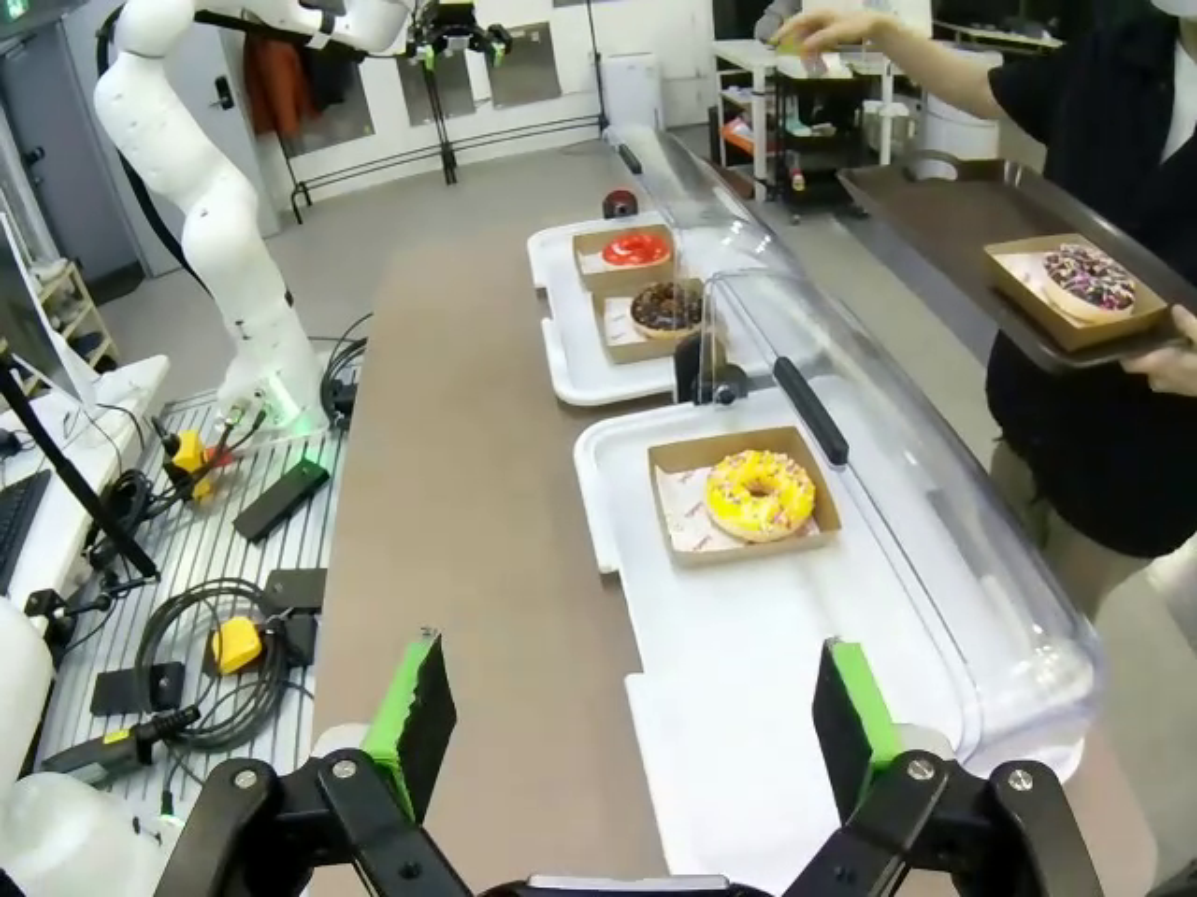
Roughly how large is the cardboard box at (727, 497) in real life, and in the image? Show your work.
Real size ~ 14.9 cm
Opposite edges: (656, 509), (824, 483)
Apparent size = sqrt((824 - 656)**2 + (509 - 483)**2) = 170 px
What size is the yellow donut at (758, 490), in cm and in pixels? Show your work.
Real size ~ 9.2 cm
Opposite edges: (706, 496), (814, 496)
Apparent size = 814 - 706 = 108 px
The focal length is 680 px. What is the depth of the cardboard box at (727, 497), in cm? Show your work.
Distance from the camera = focal length * real size / apparent size = 680 * 14.9 / 170 = 59.6 cm
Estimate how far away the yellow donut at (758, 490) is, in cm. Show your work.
Distance from the camera = focal length * real size / apparent size = 680 * 9.2 / 108 = 57.9 cm
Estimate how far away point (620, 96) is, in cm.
377.4
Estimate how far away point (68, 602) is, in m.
0.78
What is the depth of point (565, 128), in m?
4.03
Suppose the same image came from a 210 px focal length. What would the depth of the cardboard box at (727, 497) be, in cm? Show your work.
Distance from the camera = focal length * real size / apparent size = 210 * 14.9 / 170 = 18.4 cm
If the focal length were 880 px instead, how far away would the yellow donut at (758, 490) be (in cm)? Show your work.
Distance from the camera = focal length * real size / apparent size = 880 * 9.2 / 108 = 75.0 cm
